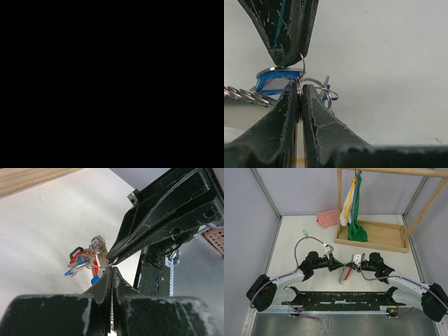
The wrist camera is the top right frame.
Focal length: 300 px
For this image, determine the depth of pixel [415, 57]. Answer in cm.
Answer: 36.5cm
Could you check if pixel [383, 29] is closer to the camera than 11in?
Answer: No
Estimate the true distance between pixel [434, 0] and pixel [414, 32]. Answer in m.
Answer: 0.067m
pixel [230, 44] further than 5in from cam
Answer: Yes
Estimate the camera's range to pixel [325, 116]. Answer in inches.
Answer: 4.0in
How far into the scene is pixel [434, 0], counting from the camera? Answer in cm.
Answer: 41.0cm
